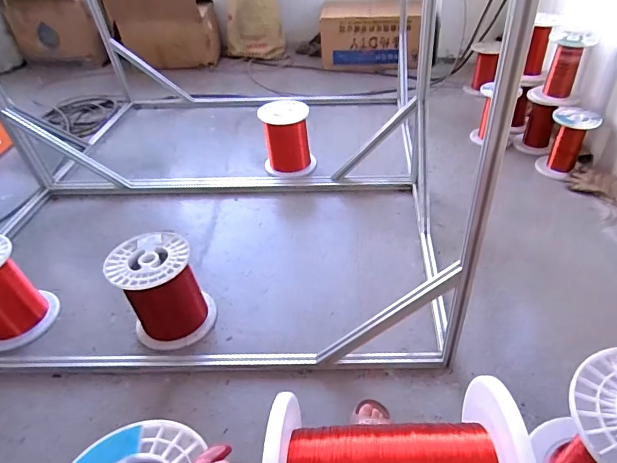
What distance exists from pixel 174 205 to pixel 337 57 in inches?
60.02

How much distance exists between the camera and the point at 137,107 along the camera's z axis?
234.8cm

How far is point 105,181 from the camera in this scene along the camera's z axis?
173.7 centimetres

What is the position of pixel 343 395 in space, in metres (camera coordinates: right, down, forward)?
(0.085, 0.386, 0.958)

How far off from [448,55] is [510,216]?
125.7 cm

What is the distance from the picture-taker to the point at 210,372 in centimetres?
107.1

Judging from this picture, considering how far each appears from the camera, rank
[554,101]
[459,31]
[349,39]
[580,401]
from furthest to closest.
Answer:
[349,39] → [459,31] → [554,101] → [580,401]

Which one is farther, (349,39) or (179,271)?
(349,39)

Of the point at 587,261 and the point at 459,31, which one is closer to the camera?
the point at 587,261

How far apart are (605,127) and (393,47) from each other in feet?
4.292

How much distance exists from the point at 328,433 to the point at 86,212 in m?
1.523

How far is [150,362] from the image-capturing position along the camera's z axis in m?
1.133

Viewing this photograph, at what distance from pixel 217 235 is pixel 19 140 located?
80.0 cm

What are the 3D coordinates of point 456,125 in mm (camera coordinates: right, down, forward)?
(693, -482, 1944)

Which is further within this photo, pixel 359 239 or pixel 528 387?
pixel 359 239

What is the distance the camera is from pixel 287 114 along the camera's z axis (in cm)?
168.4

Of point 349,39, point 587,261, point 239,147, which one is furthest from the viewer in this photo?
point 349,39

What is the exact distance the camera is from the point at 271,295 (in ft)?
4.099

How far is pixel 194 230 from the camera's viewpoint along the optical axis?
5.078 ft

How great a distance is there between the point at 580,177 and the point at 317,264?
3.455ft

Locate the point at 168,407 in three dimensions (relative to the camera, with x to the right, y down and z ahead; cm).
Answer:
(-31.7, 41.1, 98.8)

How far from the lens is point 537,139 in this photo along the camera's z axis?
168.8cm

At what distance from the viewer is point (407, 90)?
203.7 centimetres
